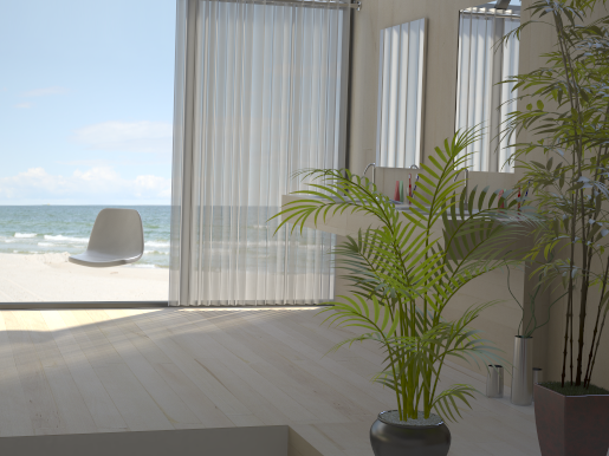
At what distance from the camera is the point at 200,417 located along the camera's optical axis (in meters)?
4.10

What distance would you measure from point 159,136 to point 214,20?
1030 cm

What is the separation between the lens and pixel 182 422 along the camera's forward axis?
13.2 ft

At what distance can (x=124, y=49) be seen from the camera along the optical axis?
1668cm

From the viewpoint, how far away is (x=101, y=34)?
16.6 m

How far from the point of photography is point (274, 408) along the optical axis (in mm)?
4311

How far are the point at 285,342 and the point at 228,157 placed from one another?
5.10 ft

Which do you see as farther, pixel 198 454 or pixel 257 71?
pixel 257 71

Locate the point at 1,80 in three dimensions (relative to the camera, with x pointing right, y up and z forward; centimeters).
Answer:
(-479, 233, 1626)

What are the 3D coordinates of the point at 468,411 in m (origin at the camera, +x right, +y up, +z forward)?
(0.68, -0.76, 4.39)

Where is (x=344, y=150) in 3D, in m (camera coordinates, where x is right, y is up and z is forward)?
(0.27, 0.52, 7.08)

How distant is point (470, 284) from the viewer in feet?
17.3

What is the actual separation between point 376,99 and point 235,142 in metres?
0.96

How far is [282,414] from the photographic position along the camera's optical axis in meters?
4.21

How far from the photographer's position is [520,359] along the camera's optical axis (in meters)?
4.53

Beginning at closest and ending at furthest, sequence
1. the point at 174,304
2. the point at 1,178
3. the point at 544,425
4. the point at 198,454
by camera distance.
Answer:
the point at 544,425, the point at 198,454, the point at 174,304, the point at 1,178

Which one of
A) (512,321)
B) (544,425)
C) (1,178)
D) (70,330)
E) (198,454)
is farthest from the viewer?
(1,178)

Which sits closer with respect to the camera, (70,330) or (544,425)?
(544,425)

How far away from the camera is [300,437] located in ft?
12.8

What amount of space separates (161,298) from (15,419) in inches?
520

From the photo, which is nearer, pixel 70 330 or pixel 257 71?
pixel 70 330

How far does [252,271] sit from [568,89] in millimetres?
3716

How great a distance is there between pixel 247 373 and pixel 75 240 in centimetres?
1231
